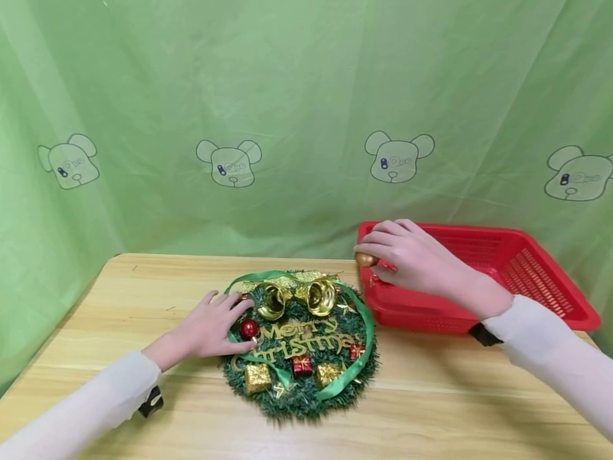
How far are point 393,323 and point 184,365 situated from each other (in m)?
0.39

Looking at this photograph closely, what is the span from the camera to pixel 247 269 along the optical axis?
2.386 ft

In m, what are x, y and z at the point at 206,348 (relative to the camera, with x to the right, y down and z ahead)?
(-0.154, 0.204, 0.465)

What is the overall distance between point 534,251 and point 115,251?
0.92 meters

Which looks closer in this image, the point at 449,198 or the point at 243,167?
the point at 243,167

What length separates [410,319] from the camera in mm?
584

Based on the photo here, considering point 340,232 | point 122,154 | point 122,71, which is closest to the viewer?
point 122,71

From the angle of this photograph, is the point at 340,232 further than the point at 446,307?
Yes

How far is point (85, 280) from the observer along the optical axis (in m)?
0.63

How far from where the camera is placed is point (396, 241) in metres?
0.42

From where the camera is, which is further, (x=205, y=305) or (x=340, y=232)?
(x=340, y=232)

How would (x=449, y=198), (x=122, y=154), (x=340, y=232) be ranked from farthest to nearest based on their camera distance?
1. (x=340, y=232)
2. (x=449, y=198)
3. (x=122, y=154)

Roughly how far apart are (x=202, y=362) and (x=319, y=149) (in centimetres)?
47.8

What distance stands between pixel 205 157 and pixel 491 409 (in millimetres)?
656

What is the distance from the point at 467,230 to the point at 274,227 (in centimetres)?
42.4

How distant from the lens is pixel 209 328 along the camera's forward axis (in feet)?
1.60

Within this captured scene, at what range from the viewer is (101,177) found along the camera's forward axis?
59.2 cm

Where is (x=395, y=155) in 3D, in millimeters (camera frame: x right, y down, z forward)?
(167, -155, 601)

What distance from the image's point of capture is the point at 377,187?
0.65m

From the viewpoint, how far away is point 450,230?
71.3 cm

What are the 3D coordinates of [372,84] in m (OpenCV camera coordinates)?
(0.106, -0.262, 0.511)

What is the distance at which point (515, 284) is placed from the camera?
689 millimetres

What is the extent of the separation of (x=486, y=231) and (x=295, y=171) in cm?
43.0
